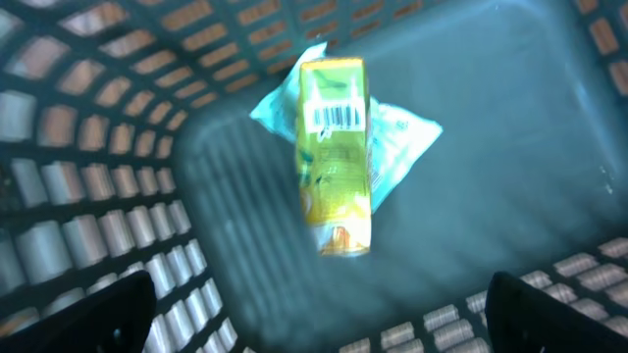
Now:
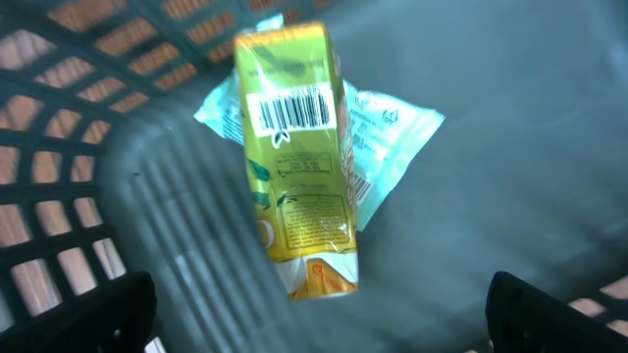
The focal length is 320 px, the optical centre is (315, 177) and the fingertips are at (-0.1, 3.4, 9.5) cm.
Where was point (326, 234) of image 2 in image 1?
[350, 206]
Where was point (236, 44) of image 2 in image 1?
[301, 67]
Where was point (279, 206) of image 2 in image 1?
[317, 184]
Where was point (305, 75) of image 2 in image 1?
[346, 91]
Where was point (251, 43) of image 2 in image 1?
[310, 67]
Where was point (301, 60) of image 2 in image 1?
[344, 80]
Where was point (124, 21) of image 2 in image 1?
[220, 45]
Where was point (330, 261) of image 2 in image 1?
[349, 230]
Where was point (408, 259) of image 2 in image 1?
[407, 235]
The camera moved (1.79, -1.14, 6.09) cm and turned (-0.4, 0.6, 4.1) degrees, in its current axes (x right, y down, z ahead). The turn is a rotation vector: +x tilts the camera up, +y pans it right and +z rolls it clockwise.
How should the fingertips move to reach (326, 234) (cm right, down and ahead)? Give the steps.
Match in image 1: (350, 206)
Lens distortion: small
With the camera's turn undone = (350, 206) rotated by (0.4, -0.6, -4.1) degrees = (348, 201)
Shift in y = 201 - 234 = -33 px
Pixels from centre = 201 - 177 = 24 px
Depth = (focal length * move down - pixels from centre * move ahead) / shift = (320 * (-1.14) - 24 * 6.09) / (-33) = (-364.8 - 146.16) / (-33) = -510.96 / (-33) = 15.5 cm
Right of the camera = (x - centre x) * depth / focal length = (326 - 315) * 15.5 / 320 = 0.5 cm
Down from the camera = (y - centre y) * depth / focal length = (234 - 177) * 15.5 / 320 = 2.8 cm
From the fingertips = (right, down, depth) - fingertips = (0.5, 2.8, 15.5) - (-0.1, 3.4, 9.5) = (0.6, -0.6, 6.0) cm
Is that point where the fingertips would close? no
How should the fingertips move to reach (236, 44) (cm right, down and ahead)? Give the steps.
Match in image 1: (301, 67)
Lens distortion: small
With the camera's turn undone = (301, 67) rotated by (0.4, -0.6, -4.1) degrees = (290, 66)
Shift in x = 290 - 236 = 54 px
Pixels from centre = 290 - 315 = -25 px
Depth = (focal length * move right - pixels from centre * move ahead) / shift = (320 * 1.79 - (-25) * 6.09) / 54 = (572.8 - (-152.25)) / 54 = 725.05 / 54 = 13.4 cm
Right of the camera = (x - centre x) * depth / focal length = (236 - 315) * 13.4 / 320 = -3.3 cm
Down from the camera = (y - centre y) * depth / focal length = (44 - 177) * 13.4 / 320 = -5.6 cm
From the fingertips = (right, down, depth) - fingertips = (-3.3, -5.6, 13.4) - (-0.1, 3.4, 9.5) = (-3.2, -9.0, 3.9) cm
Is that point where the fingertips would close? no
